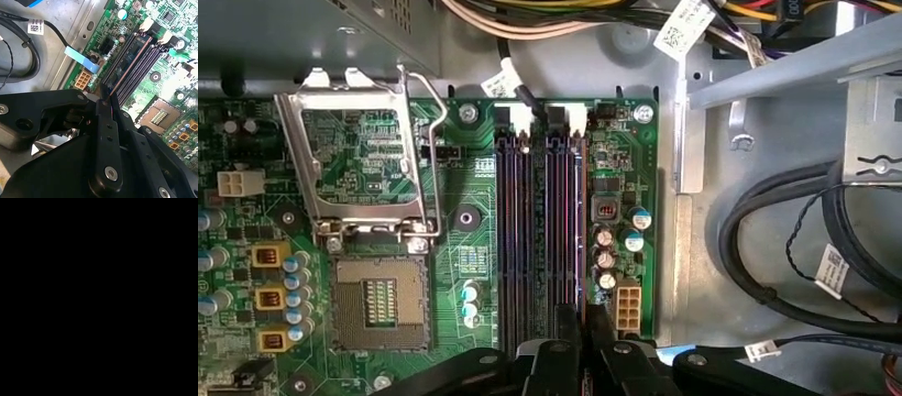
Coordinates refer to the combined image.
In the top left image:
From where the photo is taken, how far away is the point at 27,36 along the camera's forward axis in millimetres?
160

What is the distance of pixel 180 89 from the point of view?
18.4cm

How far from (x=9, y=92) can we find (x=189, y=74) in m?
0.210

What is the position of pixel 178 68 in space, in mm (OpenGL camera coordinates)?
(85, 33, -172)

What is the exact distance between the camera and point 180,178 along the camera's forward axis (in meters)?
0.085

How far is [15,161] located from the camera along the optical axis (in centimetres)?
6.4

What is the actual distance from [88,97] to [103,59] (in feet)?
0.171

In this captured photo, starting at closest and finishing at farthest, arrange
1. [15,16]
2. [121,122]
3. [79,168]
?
[79,168] → [121,122] → [15,16]

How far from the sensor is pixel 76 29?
0.166 metres

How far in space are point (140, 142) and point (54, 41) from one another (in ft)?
0.451

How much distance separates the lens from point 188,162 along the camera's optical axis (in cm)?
23.9

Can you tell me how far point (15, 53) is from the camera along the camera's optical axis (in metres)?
0.177

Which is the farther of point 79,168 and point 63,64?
point 63,64

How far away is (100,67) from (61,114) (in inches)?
2.96

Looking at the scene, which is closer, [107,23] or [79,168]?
[79,168]

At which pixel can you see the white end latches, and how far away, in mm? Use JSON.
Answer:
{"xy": [146, 25], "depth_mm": 136}

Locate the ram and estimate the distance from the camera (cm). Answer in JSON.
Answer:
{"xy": [131, 57], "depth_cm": 16.0}

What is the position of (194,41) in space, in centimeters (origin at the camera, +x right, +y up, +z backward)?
(9.5, 5.7, -15.9)

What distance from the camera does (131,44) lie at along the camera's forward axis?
0.153 m
